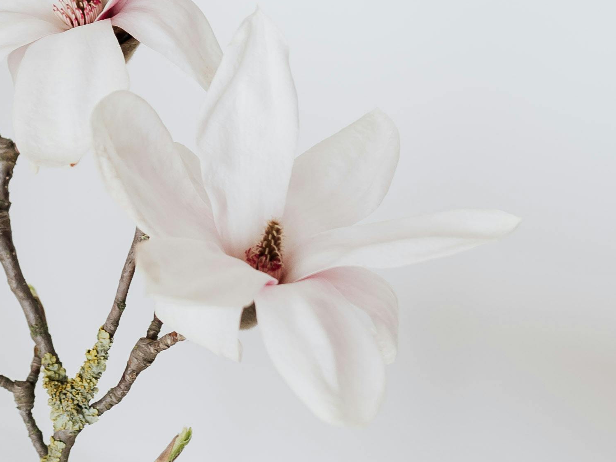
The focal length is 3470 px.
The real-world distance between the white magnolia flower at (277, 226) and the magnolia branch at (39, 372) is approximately 0.102 m.
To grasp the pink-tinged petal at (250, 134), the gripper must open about 0.027 m.
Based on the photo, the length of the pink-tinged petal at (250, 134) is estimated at 0.065 m.
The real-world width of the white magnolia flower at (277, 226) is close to 0.099 m.
